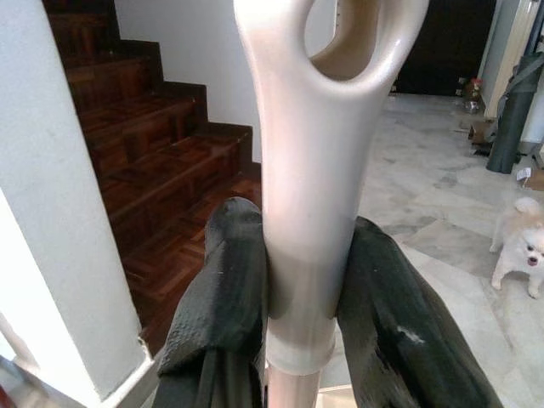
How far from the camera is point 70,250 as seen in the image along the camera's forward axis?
617mm

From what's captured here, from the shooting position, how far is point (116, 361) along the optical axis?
790mm

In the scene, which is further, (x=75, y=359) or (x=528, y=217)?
(x=528, y=217)

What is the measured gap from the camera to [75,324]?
66.6 cm

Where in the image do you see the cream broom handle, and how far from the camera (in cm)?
(319,212), 6.8 cm

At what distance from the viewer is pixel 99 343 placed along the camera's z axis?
0.736 metres

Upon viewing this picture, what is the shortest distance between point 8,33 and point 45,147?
15.9cm

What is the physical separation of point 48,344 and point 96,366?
0.373 feet

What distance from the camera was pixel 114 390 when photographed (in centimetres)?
80.0

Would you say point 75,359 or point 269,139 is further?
point 75,359

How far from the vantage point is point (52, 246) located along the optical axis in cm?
58.5

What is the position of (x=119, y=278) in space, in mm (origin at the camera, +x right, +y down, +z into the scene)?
(-341, 167, 743)

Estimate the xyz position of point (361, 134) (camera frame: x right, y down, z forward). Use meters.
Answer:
(0.015, -0.012, 0.063)

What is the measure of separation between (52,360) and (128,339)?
0.165m

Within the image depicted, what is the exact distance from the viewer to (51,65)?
1.710 feet

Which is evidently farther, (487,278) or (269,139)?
(487,278)

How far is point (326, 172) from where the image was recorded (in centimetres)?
6.4

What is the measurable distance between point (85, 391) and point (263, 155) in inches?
36.70
